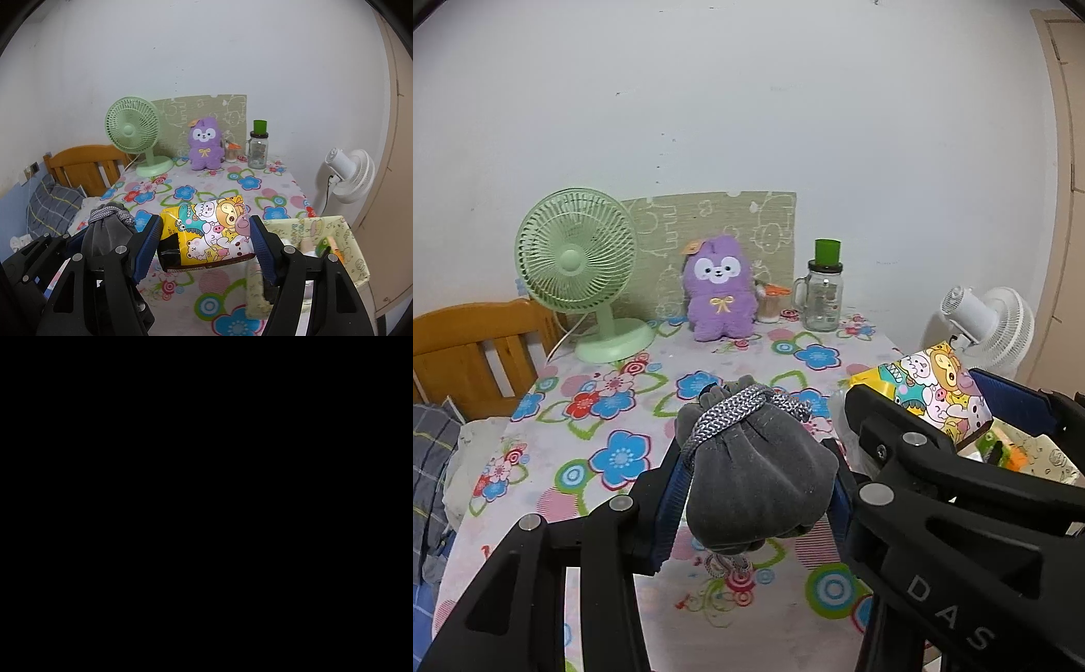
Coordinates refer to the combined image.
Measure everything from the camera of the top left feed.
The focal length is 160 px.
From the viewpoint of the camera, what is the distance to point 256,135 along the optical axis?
0.554m

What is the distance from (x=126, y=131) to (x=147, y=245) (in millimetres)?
498

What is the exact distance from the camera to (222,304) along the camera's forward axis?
0.210 metres

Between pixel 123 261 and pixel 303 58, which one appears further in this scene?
pixel 303 58

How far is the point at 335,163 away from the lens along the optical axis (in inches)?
21.11

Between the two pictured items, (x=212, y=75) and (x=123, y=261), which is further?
(x=212, y=75)

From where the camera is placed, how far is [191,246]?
10.7 cm

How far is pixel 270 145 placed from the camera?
0.706 metres

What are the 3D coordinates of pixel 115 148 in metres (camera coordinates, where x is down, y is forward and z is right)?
(-0.150, 0.734, -0.475)

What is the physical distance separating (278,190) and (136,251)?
494 mm

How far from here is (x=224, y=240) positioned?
0.350 ft

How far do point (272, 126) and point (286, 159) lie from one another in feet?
0.610

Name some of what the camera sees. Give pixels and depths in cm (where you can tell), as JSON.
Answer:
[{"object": "white fan", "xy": [348, 175]}, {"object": "yellow cartoon-print packet", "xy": [209, 232], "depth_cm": 11.2}, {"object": "pale green fabric box", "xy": [343, 232]}]

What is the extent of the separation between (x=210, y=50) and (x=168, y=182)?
1.891 ft

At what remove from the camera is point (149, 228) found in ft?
0.317

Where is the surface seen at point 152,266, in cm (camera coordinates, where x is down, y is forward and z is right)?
(18.9, 28.7, -11.2)

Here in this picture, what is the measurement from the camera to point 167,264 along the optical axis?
101 mm

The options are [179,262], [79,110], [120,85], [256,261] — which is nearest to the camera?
[179,262]
